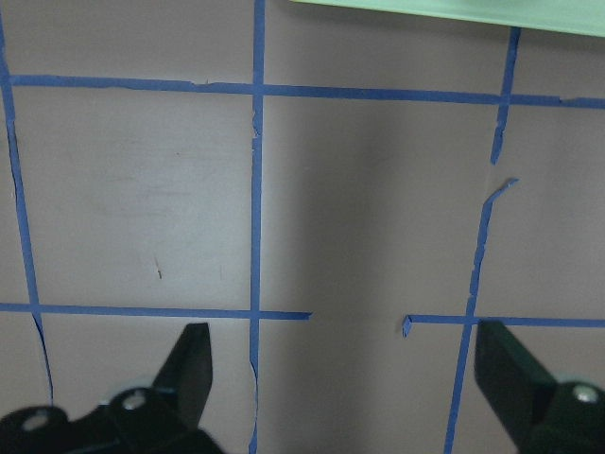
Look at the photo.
<question>Estimate the real-world distance between the surface at 85,395 and the surface at 403,14. A rough figure will do. Don't use digits.</question>
<answer>five hundred thirty-seven millimetres</answer>
<question>Estimate the real-world distance between the surface at 106,237 and the surface at 289,214. A rough figure will do. Don't use digits.</question>
<answer>one hundred ninety-two millimetres</answer>
<question>Estimate the real-world distance between the surface at 285,307 and the surface at 506,393. A rough figure will do. Don't use digits.</question>
<answer>three hundred seventy-nine millimetres</answer>
<question>Depth estimate for the surface at 85,395, please. A rough figure will do. Don't use digits.</question>
<answer>five hundred sixteen millimetres</answer>
